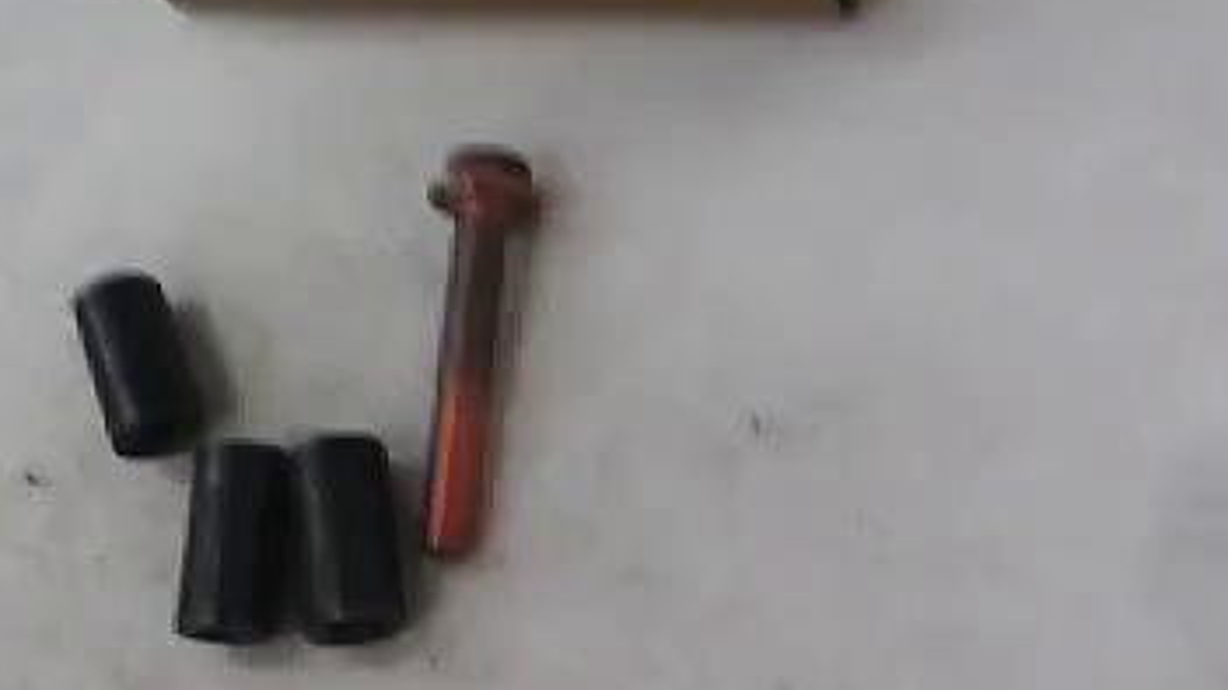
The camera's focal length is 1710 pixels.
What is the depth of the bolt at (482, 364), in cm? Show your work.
Actual span ≈ 7.1 cm
Edge pixels: (478, 542), (487, 149)
Span in pixels = √((487 − 478)² + (542 − 149)²) = 393 px
Distance = focal length × actual span ÷ span in pixels = 1710 × 7.1 ÷ 393 = 30.9 cm
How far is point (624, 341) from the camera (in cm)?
30.0
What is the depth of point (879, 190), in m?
0.291
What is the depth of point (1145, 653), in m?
0.249
